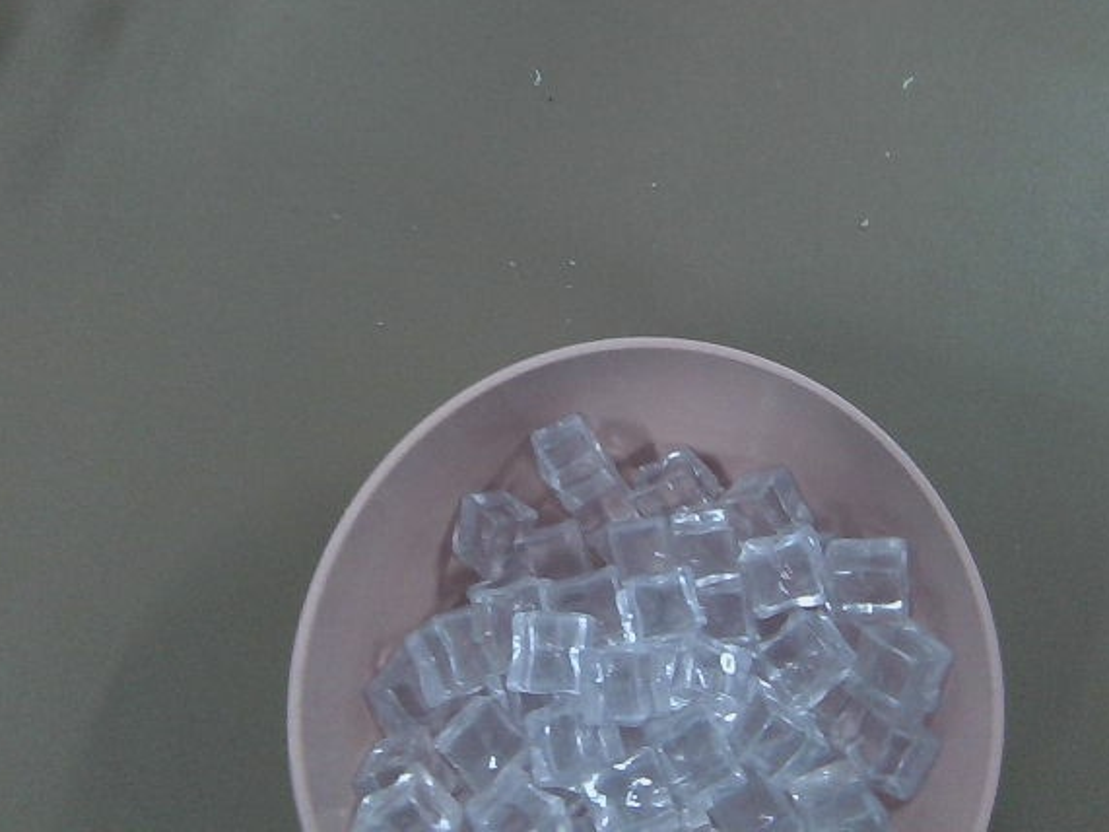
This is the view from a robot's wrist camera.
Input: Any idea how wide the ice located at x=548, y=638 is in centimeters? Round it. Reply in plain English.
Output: 2 centimeters
